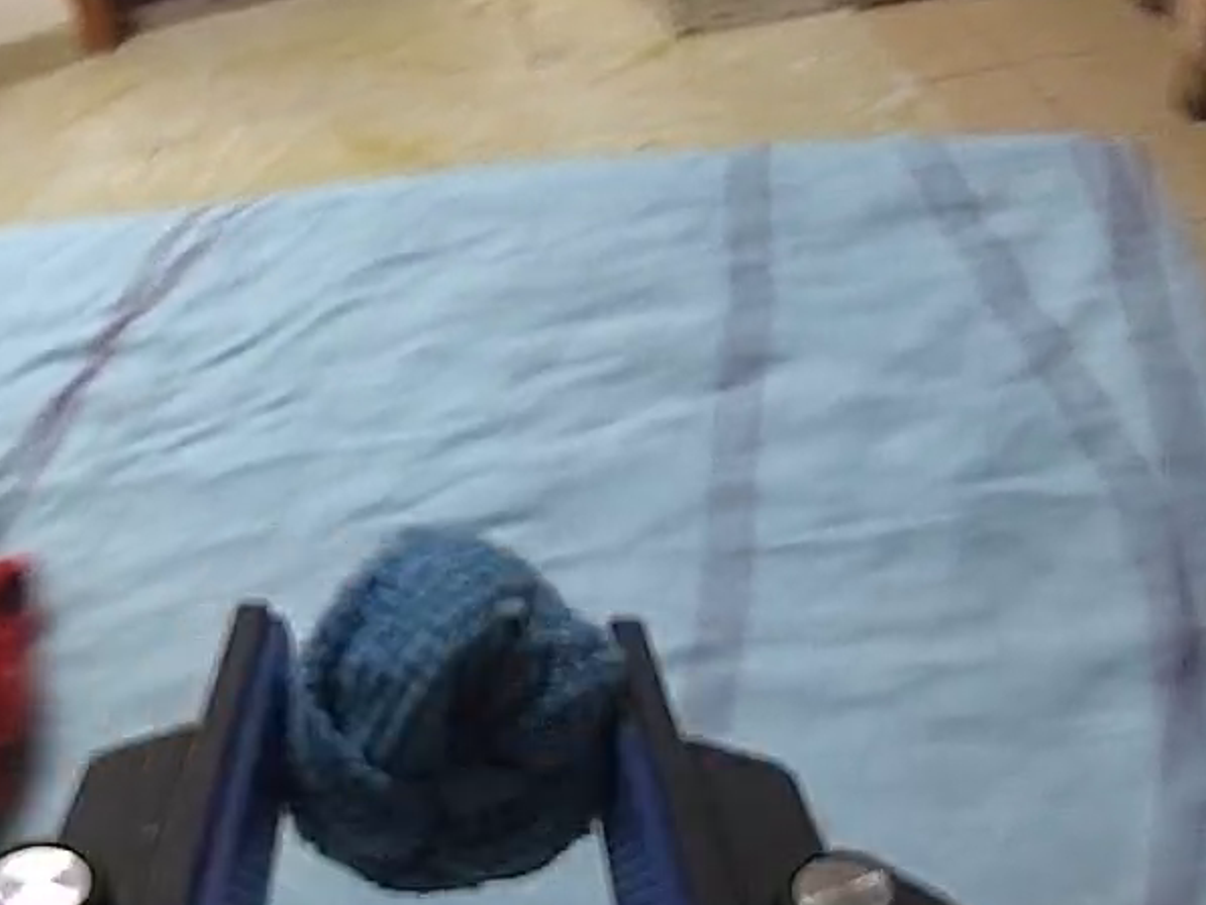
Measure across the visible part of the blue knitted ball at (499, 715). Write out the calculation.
Physical span ≈ 2.9 cm
Endpoints: (288, 698), (618, 726)
Apparent span = √((618 − 288)² + (726 − 698)²) = 331 px
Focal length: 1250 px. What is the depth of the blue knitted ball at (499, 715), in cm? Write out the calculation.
Distance = focal length × physical span / apparent span = 1250 × 2.9 / 331 = 11.0 cm
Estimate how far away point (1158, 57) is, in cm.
171.7
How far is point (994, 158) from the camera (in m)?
0.30
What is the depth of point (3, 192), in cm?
217.2
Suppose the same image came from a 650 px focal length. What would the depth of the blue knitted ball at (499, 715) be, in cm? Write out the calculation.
Distance = focal length × physical span / apparent span = 650 × 2.9 / 331 = 5.7 cm
